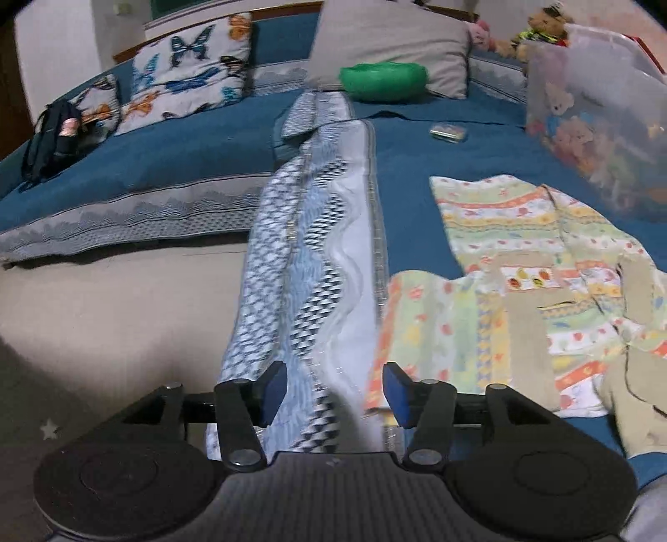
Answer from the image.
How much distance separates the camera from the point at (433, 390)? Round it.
The camera is 10 centimetres from the point at (433, 390).
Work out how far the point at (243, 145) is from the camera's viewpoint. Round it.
Depth: 67 centimetres.
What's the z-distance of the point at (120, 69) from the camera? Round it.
Depth: 93 centimetres.
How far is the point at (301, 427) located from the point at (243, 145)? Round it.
I get 68 centimetres.
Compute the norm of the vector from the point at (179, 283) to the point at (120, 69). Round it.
Around 125 centimetres.
